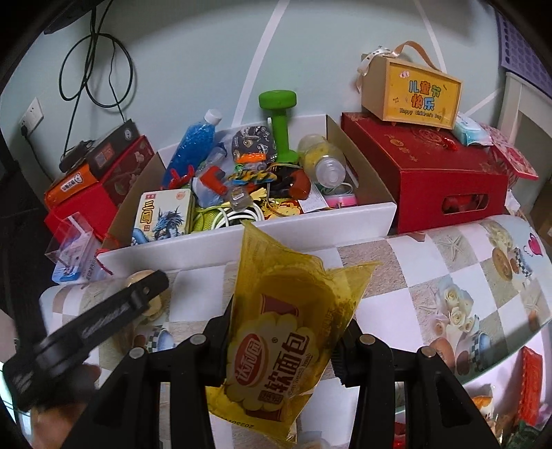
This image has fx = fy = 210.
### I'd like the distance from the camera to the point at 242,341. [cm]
7.9 centimeters

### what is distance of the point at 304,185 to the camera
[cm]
31.7 centimeters

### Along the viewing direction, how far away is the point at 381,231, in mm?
231 millimeters

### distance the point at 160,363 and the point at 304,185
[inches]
11.8 inches

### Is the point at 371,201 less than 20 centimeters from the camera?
No

